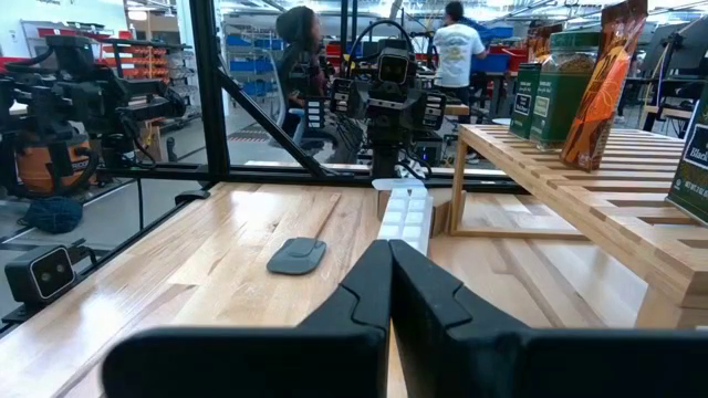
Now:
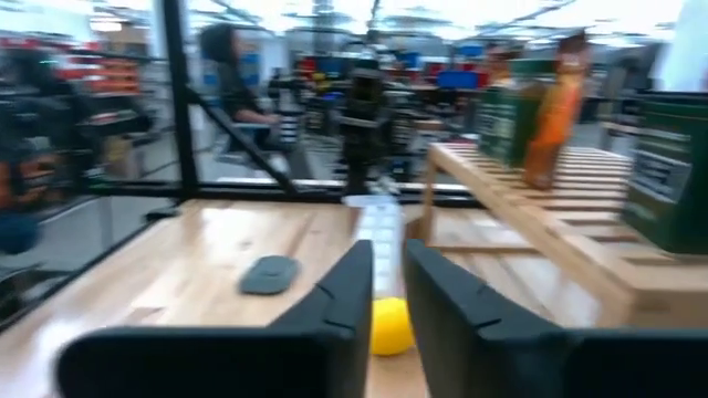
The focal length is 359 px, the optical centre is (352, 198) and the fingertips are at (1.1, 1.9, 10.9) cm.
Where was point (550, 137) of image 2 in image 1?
[594, 115]
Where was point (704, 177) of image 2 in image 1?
out of view
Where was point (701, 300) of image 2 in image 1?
out of view
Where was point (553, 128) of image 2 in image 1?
[598, 105]
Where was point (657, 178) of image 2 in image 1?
out of view
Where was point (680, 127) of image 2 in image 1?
out of view
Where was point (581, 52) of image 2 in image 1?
[628, 22]
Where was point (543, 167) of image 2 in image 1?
[586, 147]
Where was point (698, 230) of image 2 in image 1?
out of view
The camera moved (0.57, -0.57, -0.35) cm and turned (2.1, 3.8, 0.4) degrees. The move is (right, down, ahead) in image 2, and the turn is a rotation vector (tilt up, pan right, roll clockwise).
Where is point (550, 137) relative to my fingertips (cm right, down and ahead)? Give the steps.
In image 1: (594, 115)
Lens distortion: small
Corrected for the turn = (594, 115) rotated by (-2.1, -3.8, -0.4) degrees = (559, 130)
Shift in x = 559 − 550 = 9 px, too small to triangulate
Estimated depth ≈ 29.0 cm
Right of the camera = (x − centre x) × depth ÷ focal length = (550 − 352) × 29.0 ÷ 359 = 16.0 cm
Down from the camera = (y − centre y) × depth ÷ focal length = (137 − 198) × 29.0 ÷ 359 = -4.9 cm
From the fingertips = (right, down, depth) − fingertips = (16.0, -4.9, 29.0) − (1.1, 1.9, 10.9) = (14.9, -6.8, 18.1) cm
Between the fingers? no
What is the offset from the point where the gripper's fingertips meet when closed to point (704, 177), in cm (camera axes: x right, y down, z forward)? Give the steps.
In image 1: out of view, so can't triangulate
Estimated depth ≈ 17.3 cm
Right of the camera = (x − centre x) × depth ÷ focal length = (704 − 352) × 17.3 ÷ 359 = 17.0 cm
Down from the camera = (y − centre y) × depth ÷ focal length = (177 − 198) × 17.3 ÷ 359 = -1.0 cm
From the fingertips = (right, down, depth) − fingertips = (17.0, -1.0, 17.3) − (1.1, 1.9, 10.9) = (15.9, -2.9, 6.4) cm
Between the fingers? no
